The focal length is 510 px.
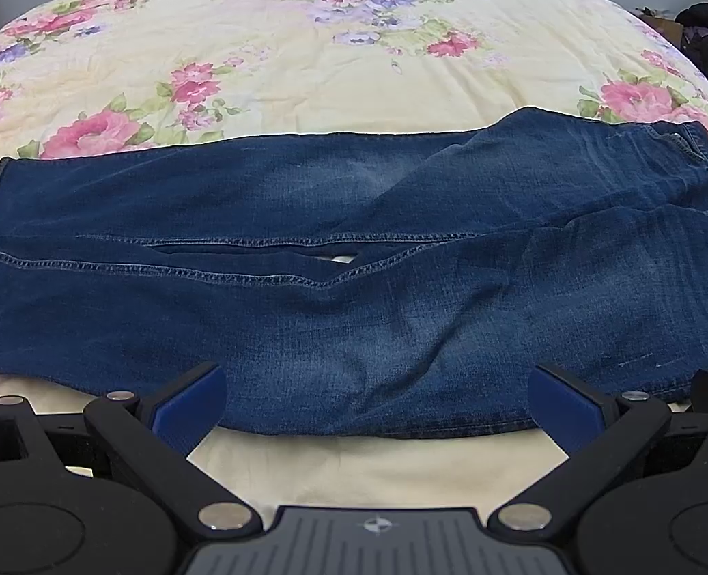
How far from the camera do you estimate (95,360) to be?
0.395 meters

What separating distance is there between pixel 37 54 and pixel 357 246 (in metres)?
0.860

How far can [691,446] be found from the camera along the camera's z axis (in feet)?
0.259

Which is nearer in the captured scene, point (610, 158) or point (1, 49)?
point (610, 158)

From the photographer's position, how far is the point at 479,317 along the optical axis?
1.417 ft

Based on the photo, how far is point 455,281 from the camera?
44.1 cm

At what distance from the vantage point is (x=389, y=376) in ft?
1.265

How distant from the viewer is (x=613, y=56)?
800mm

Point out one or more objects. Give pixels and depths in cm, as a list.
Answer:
- bed (305,22): 86.4 cm

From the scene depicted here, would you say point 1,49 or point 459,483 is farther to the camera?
point 1,49

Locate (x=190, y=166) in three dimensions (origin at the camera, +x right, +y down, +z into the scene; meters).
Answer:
(-0.196, -0.141, 0.572)

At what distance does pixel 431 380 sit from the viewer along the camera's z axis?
38.1 cm

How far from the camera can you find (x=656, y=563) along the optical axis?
4.8 cm

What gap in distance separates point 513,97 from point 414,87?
0.483 feet

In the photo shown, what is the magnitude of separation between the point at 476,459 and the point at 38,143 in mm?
692

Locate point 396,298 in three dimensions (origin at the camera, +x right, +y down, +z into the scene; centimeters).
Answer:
(3.7, 0.9, 44.2)

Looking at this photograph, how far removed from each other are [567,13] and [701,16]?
1.989 m
